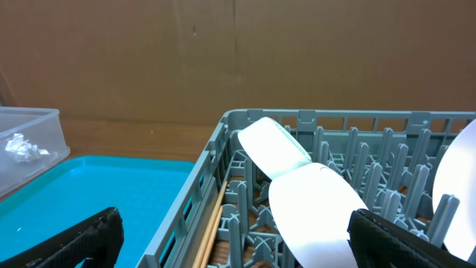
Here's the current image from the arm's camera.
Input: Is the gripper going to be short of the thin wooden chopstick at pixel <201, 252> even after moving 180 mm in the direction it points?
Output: Nope
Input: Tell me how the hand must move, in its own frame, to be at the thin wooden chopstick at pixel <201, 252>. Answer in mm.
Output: Measured from the fingertips in gripper coordinates, the thin wooden chopstick at pixel <201, 252> lies 40 mm left, 162 mm down and 117 mm forward.
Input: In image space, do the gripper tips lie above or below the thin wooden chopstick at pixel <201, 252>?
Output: The gripper tips appear above the thin wooden chopstick at pixel <201, 252> in the picture.
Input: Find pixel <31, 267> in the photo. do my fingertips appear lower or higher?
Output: In the photo, the fingertips appear higher than pixel <31, 267>.
